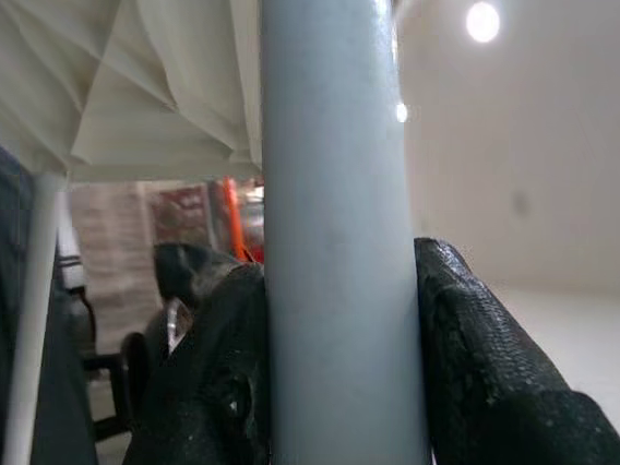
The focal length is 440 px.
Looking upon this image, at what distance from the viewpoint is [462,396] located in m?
0.063

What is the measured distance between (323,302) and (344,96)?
3.6 centimetres

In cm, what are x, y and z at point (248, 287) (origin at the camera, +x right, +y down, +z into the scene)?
(-1.1, 1.0, 7.9)

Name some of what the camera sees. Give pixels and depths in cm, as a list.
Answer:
- leg (332, 239): 7.4 cm

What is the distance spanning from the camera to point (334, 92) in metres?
0.077

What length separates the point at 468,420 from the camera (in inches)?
2.42

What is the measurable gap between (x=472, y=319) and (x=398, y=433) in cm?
2.2

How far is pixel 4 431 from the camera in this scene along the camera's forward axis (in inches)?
19.35

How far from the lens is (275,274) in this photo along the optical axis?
0.077m

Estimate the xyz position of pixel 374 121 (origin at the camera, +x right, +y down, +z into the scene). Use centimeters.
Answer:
(1.1, -1.9, 7.8)

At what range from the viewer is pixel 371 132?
0.077 m

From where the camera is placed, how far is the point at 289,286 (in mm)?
75

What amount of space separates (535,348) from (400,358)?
0.066 feet

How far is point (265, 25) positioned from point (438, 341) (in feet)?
0.212

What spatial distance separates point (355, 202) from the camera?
0.075m
